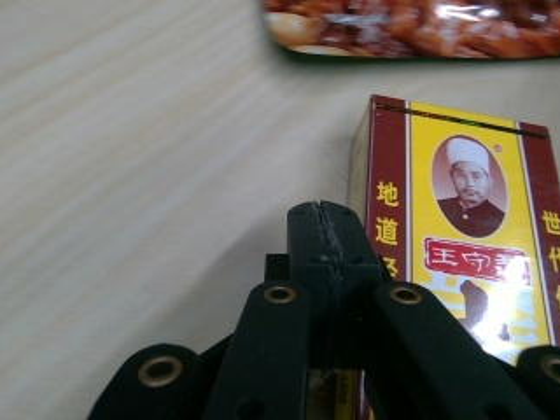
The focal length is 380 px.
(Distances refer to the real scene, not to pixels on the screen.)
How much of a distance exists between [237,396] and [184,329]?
0.199ft

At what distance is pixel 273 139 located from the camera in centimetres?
13.5

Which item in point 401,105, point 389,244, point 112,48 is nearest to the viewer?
point 389,244

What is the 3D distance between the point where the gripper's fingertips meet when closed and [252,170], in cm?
3.3

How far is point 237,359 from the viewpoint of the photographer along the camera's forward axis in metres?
0.055

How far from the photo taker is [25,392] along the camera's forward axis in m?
0.095

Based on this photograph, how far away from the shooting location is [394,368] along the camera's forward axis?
2.44 inches

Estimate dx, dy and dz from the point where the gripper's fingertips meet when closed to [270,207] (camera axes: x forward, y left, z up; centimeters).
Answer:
(1.0, 1.4, 0.8)

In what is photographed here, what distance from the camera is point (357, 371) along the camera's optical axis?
0.079 meters

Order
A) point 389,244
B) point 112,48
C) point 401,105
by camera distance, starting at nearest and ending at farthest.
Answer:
point 389,244, point 401,105, point 112,48

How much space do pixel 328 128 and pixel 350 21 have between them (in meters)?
0.050

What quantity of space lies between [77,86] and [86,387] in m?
0.100

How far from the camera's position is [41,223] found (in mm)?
114

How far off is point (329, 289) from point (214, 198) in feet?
0.197

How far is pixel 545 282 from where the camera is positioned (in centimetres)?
9.6

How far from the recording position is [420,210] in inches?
4.02

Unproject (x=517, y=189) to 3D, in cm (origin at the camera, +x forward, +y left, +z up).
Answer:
(10.7, -6.8, 0.6)

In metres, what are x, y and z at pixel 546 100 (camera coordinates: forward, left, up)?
(0.159, -0.113, 0.046)

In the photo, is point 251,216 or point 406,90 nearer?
point 251,216

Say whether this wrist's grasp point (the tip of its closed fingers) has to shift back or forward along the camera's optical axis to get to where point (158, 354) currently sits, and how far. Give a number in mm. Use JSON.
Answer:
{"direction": "back", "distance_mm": 53}

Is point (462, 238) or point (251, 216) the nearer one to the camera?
point (462, 238)

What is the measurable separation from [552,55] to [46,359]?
0.731ft

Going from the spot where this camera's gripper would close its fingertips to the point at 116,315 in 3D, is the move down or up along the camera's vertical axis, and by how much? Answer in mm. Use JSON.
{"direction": "down", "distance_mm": 22}

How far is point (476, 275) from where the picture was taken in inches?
3.77

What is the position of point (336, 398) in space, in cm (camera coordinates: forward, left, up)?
(8.4, -1.3, -4.2)

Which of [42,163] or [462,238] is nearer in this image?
[462,238]

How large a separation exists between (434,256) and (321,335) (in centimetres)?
3.7
